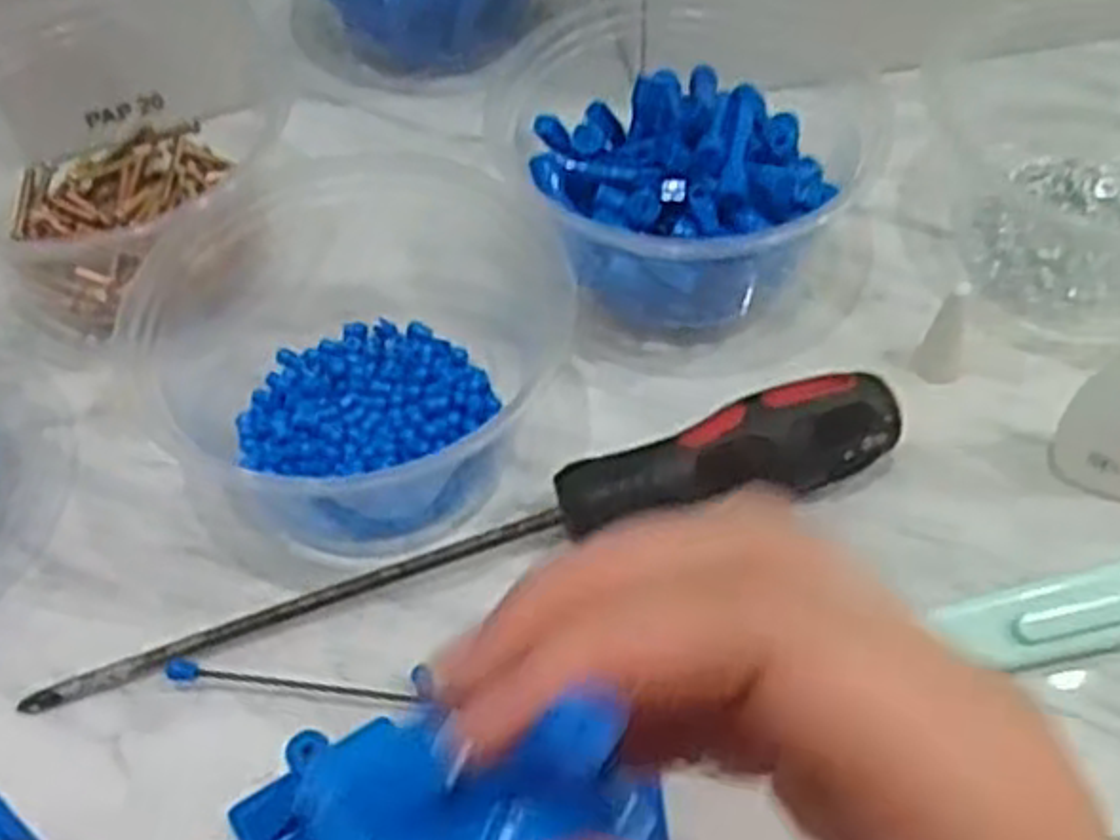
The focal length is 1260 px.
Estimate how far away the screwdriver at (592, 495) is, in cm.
33.2
